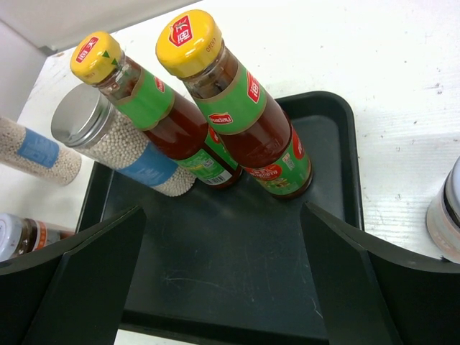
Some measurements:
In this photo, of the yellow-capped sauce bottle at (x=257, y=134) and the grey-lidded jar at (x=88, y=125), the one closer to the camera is the yellow-capped sauce bottle.
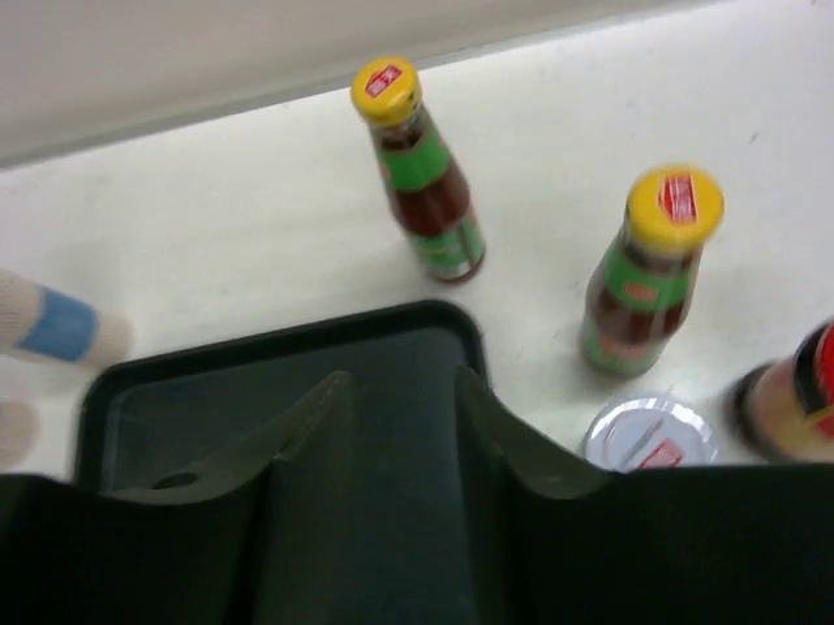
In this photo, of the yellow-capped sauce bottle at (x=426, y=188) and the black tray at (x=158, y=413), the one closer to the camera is the yellow-capped sauce bottle.
